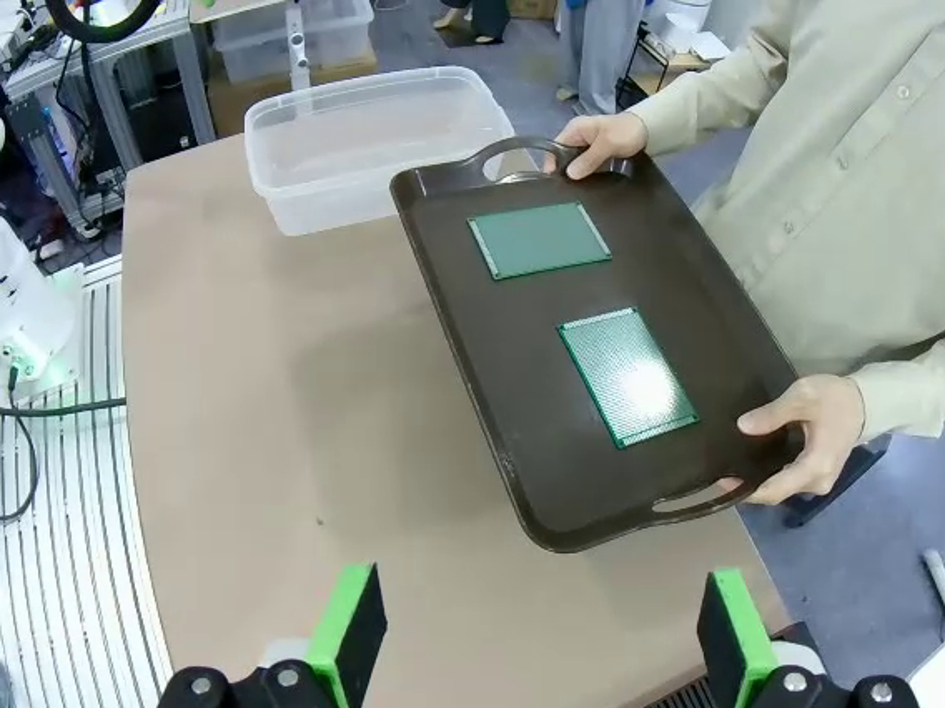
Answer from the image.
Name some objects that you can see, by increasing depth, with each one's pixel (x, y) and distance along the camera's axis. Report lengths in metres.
- clear plastic container: [325, 157], 0.760 m
- clear plastic container: [253, 44], 1.476 m
- cardboard box: [228, 102], 1.588 m

